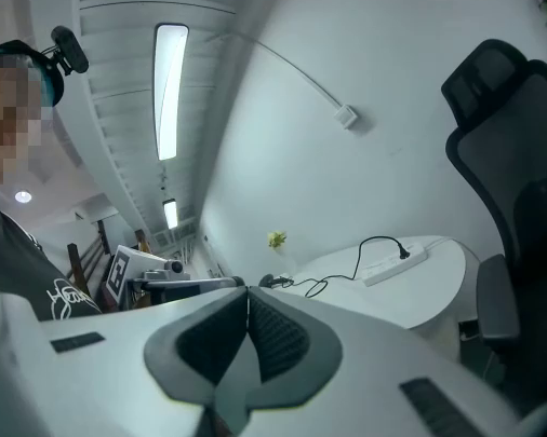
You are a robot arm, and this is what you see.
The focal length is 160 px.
point column 197, row 216 or the strip at column 394, row 264 nearer to camera
If it isn't there, say "N/A". Answer: The strip at column 394, row 264.
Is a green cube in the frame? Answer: No.
Which one's further back, point column 204, row 193 or point column 290, row 162? Answer: Point column 204, row 193.
